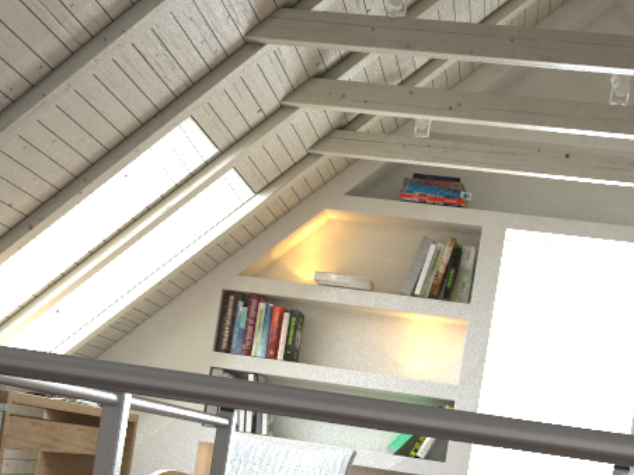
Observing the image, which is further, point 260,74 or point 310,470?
point 310,470

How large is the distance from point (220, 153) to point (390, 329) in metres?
1.44

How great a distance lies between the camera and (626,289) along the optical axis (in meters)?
5.31

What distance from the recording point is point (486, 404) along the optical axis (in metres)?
5.21

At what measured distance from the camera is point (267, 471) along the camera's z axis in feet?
13.9

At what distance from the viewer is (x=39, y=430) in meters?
3.84

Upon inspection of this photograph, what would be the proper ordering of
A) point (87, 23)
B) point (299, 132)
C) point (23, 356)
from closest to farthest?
point (23, 356) < point (87, 23) < point (299, 132)

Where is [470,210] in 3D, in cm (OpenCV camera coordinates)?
(62, -10, 518)

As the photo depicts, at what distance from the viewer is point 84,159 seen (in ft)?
11.8

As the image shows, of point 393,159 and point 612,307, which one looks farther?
point 612,307

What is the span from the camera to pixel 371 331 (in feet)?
17.5

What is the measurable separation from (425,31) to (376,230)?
6.46 feet

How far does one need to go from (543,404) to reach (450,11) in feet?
5.78

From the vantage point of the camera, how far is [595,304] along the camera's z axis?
5.39 metres

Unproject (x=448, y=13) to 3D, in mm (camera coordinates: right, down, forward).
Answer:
(444, -749, 4507)

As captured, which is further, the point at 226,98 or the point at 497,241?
the point at 497,241

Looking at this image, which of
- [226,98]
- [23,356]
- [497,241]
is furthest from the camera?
[497,241]

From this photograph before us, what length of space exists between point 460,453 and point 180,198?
164cm

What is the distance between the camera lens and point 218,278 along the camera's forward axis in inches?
208

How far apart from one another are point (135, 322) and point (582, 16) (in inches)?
86.4

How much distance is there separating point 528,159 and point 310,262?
1180 millimetres

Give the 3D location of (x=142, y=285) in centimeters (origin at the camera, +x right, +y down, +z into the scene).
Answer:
(-68, 18, 481)

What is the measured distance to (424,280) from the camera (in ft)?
16.9
